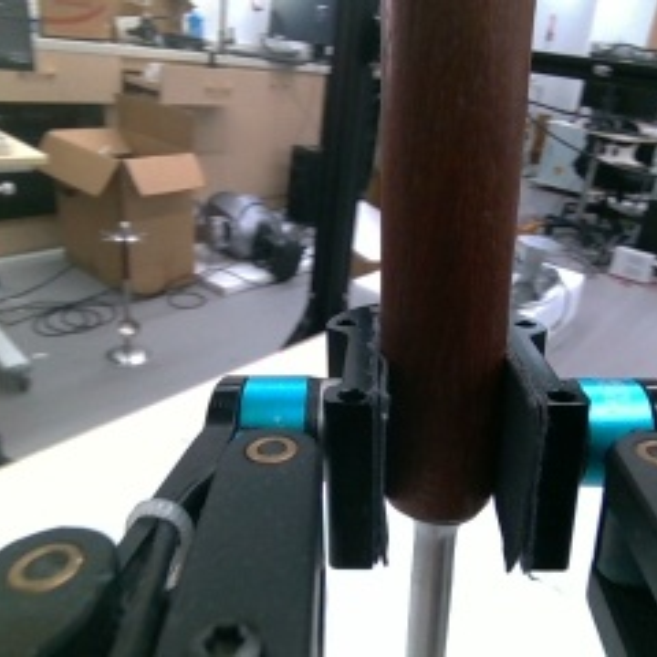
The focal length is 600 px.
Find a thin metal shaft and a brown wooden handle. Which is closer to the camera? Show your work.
Thin metal shaft: pixel (433, 537), depth ≈ 9.9 cm
Brown wooden handle: pixel (455, 42), depth ≈ 7.6 cm
Comparison: 7.6 < 9.9
Closer: brown wooden handle
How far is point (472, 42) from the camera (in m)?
0.07
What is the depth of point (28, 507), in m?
0.43
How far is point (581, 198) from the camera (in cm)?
401.7
